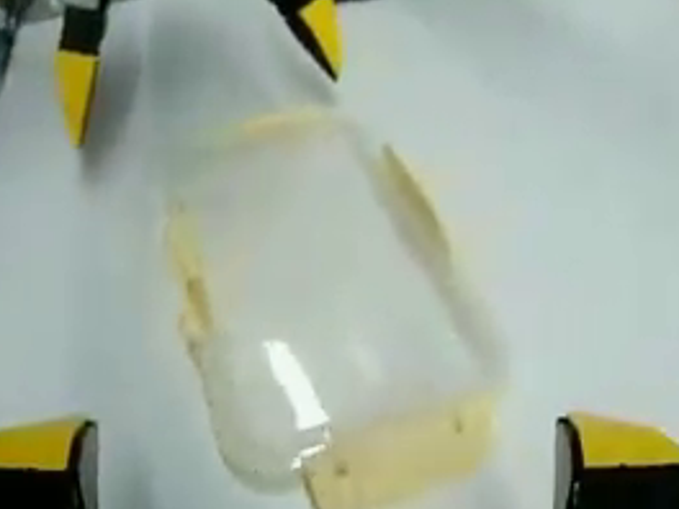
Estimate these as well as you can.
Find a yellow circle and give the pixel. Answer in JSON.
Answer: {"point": null}
